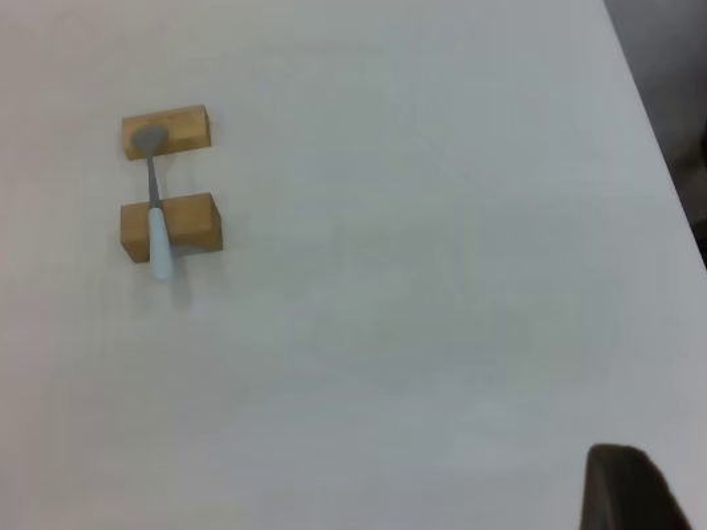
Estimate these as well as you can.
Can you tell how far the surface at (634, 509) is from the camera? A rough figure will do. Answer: 99 millimetres
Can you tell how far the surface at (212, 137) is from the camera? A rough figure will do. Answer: 611 millimetres
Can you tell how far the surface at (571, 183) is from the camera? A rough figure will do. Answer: 571 millimetres
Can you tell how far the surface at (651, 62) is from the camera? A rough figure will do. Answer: 1000 millimetres
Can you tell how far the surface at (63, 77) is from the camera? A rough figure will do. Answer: 650 millimetres
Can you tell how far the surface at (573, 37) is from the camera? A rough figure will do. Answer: 643 millimetres
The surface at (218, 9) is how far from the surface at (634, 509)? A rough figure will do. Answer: 647 millimetres
